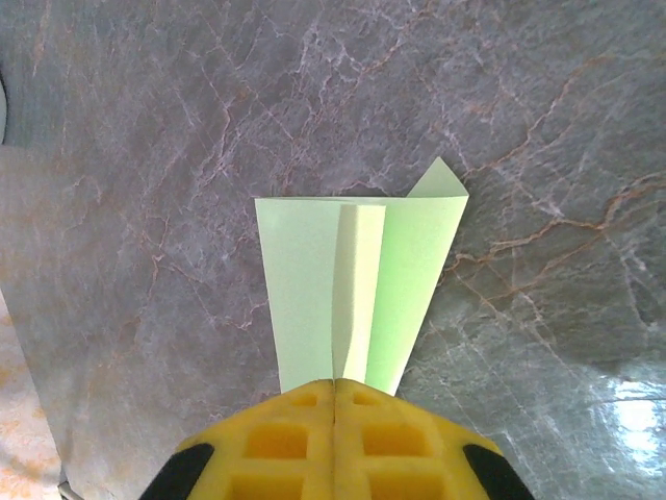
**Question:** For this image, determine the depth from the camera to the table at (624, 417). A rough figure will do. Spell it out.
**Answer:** nine centimetres

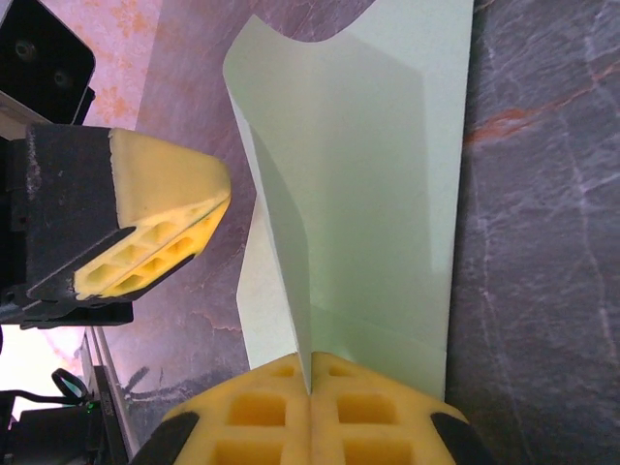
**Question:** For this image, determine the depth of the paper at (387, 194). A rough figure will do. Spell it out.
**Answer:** ten centimetres

